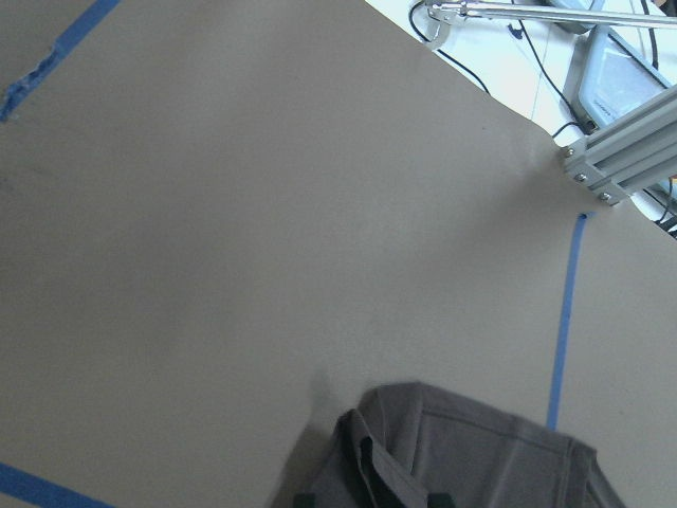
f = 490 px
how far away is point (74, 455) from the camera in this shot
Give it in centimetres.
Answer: 22.1
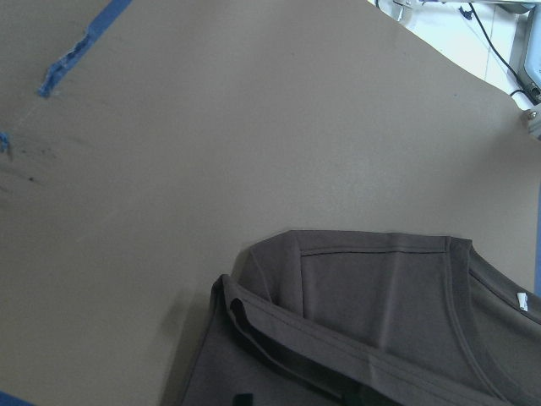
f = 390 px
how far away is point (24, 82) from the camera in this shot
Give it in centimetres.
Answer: 22.8
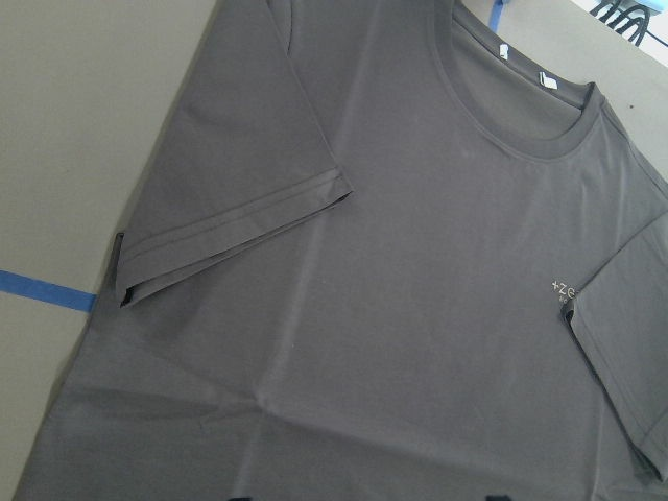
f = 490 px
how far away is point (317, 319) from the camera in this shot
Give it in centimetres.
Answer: 31.4
